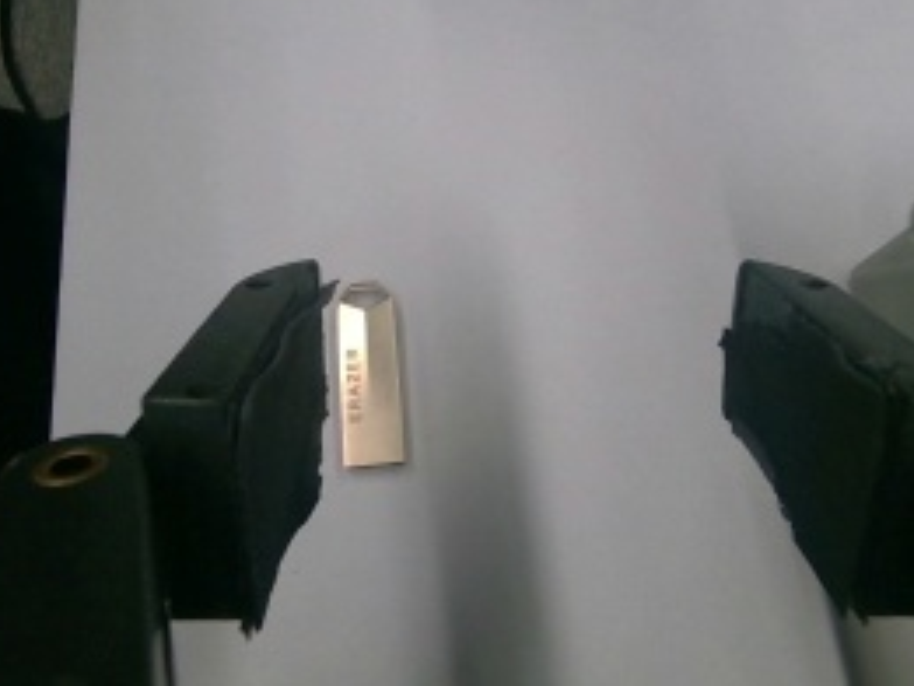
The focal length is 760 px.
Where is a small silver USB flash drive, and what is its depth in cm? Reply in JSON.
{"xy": [365, 376], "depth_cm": 15.7}
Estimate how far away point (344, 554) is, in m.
0.147
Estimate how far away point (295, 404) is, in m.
0.083
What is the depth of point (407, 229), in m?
0.169
